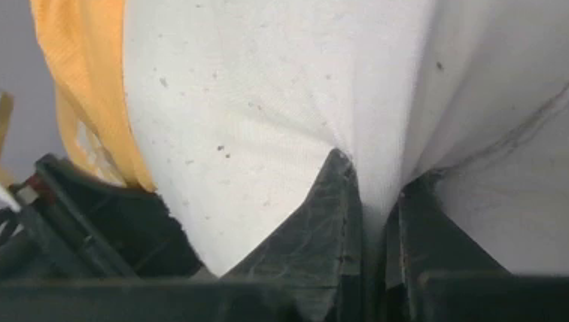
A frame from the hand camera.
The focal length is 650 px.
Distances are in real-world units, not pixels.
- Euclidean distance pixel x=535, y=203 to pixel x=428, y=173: 3.1 cm
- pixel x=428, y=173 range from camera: 12.7 cm
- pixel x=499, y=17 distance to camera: 13.0 cm
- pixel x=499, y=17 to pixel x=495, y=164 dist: 3.1 cm
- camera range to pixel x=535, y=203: 14.0 cm
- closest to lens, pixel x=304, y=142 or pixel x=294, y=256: pixel x=294, y=256
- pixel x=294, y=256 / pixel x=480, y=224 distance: 6.0 cm
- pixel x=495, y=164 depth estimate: 13.4 cm
